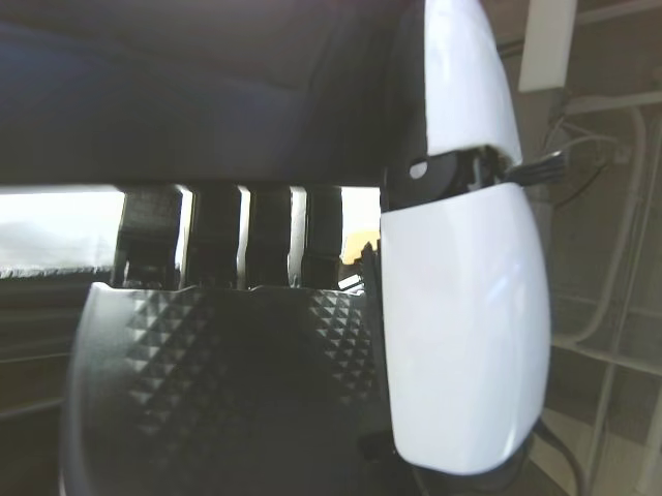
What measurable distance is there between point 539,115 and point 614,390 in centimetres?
160.4

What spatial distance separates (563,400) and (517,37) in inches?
82.46

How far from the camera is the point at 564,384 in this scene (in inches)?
83.54

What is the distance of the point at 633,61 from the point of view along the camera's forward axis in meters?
1.51

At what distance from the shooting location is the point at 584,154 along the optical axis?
1.76 metres

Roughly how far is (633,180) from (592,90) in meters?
0.49

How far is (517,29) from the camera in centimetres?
163.8

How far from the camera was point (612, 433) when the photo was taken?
1.96 meters

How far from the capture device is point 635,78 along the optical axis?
152.8 cm

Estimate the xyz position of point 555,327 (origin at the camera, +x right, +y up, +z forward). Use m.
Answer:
(1.311, -0.332, 2.089)

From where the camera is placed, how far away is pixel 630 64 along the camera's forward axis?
152.1cm

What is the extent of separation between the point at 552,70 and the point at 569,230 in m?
0.84

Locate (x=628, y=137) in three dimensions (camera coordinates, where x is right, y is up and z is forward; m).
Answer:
(1.390, 0.657, 1.621)

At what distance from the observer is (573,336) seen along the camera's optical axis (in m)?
2.03

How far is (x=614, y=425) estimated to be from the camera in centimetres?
194.5

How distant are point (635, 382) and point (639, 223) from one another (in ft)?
2.88

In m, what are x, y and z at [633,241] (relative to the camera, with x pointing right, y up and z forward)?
(1.500, 0.163, 1.728)

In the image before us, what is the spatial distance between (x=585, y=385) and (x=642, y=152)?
4.391ft
